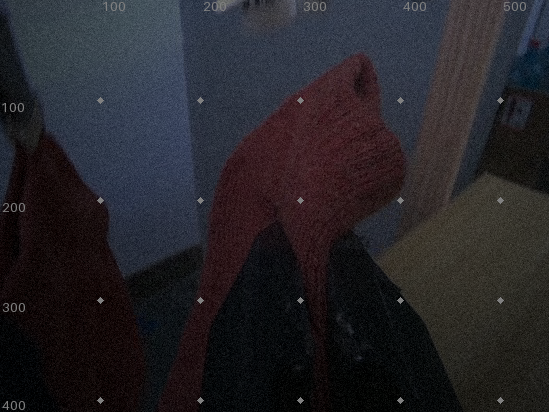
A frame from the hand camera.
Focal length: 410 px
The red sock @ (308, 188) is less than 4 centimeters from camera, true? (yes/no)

No.

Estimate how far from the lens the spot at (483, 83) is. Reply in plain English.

The estimated depth of the spot at (483, 83) from the camera is 37.4 centimeters.

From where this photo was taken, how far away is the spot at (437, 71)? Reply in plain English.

The spot at (437, 71) is at a depth of 38.6 centimeters.

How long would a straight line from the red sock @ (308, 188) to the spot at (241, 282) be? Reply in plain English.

As the crow flies, the red sock @ (308, 188) to the spot at (241, 282) is 2.4 centimeters.

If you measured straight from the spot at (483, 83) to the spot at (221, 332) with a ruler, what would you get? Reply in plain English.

The vector from the spot at (483, 83) to the spot at (221, 332) has a length of 39.1 centimeters.

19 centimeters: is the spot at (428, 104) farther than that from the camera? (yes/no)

Yes.

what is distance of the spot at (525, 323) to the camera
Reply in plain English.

In camera coordinates, the spot at (525, 323) has a depth of 30.9 centimeters.

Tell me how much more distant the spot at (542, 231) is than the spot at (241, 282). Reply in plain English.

Subtracting the depth of the spot at (241, 282) from that of the spot at (542, 231) gives 34.9 centimeters.

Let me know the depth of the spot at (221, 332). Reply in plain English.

The spot at (221, 332) has a depth from the camera of 6.4 centimeters.

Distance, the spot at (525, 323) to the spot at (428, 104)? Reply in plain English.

The distance from the spot at (525, 323) to the spot at (428, 104) is 21.3 centimeters.

